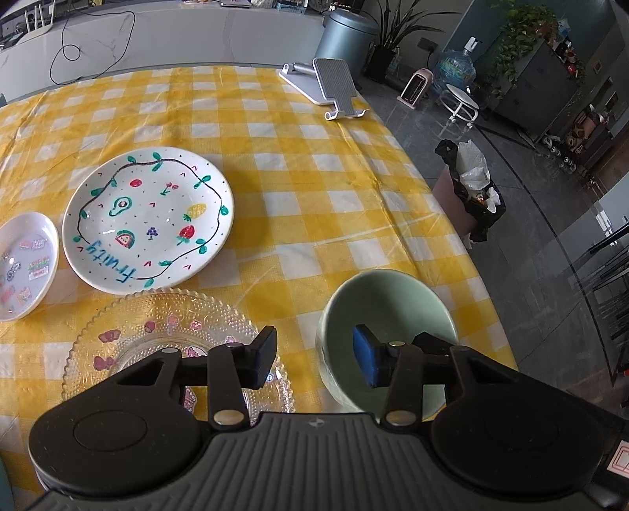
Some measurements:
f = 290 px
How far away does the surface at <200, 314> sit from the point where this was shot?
0.18 meters
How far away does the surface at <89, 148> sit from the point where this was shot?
0.22 meters
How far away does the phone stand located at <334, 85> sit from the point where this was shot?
0.35 meters
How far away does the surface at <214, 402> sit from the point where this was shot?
0.06 meters
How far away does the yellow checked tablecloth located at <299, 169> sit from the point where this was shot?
0.29 meters
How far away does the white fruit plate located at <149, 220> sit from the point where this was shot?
0.20 meters
